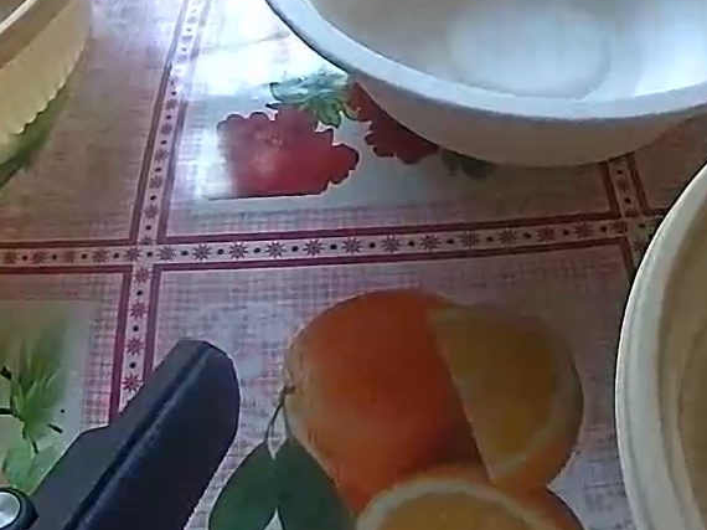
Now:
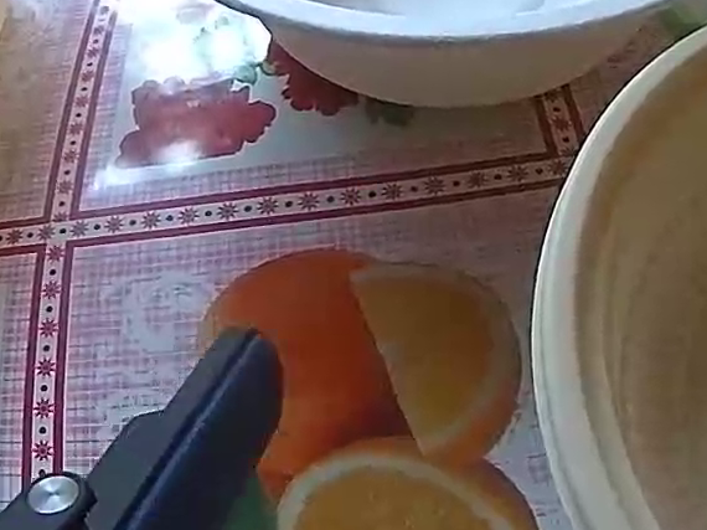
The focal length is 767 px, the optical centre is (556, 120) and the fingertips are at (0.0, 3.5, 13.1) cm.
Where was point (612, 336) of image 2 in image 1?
[678, 388]
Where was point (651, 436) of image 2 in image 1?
[697, 474]
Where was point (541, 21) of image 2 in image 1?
[625, 105]
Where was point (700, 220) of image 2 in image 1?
out of view
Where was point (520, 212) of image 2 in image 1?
[585, 267]
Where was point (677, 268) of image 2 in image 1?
out of view
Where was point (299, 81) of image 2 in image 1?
[382, 128]
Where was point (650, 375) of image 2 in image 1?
[699, 425]
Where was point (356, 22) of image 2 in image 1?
[446, 89]
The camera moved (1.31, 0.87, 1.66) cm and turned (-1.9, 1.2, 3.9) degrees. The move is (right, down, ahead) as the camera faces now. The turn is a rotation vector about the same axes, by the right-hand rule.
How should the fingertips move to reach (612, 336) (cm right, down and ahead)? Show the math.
Match in image 1: (678, 388)
Lens distortion: too large to triangulate
Depth ≈ 11.0 cm
Right of the camera = (x − centre x) × depth / focal length = (612 − 556) × 11.0 / 767 = 0.8 cm
Down from the camera = (y − centre y) × depth / focal length = (336 − 120) × 11.0 / 767 = 3.1 cm
From the fingertips = (right, down, depth) − fingertips = (0.8, 3.1, 11.0) − (0.0, 3.5, 13.1) = (0.8, -0.4, -2.1) cm
Would the fingertips close on that exact spot? yes
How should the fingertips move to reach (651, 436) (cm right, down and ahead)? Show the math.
Match in image 1: (697, 474)
Lens distortion: too large to triangulate
Depth ≈ 12.7 cm
Right of the camera ≈ 1.7 cm
Down from the camera ≈ 5.6 cm
From the fingertips = (right, down, depth) − fingertips = (1.7, 5.6, 12.7) − (0.0, 3.5, 13.1) = (1.7, 2.1, -0.4) cm
Would the fingertips close on that exact spot? no
